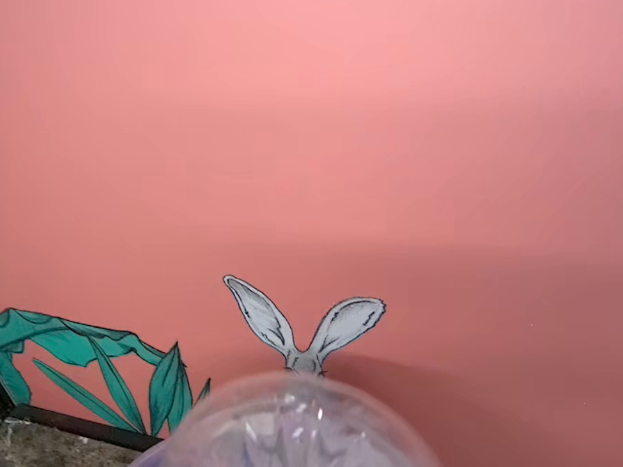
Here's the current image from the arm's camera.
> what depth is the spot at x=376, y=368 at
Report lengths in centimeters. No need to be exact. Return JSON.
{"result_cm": 51}
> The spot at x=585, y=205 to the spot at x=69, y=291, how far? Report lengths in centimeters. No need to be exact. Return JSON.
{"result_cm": 54}
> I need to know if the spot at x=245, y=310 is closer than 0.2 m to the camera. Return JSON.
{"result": false}
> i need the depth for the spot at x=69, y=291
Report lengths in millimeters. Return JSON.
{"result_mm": 552}
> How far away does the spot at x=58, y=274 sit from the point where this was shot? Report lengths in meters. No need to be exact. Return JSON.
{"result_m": 0.54}
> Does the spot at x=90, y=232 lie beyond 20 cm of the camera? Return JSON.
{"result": true}
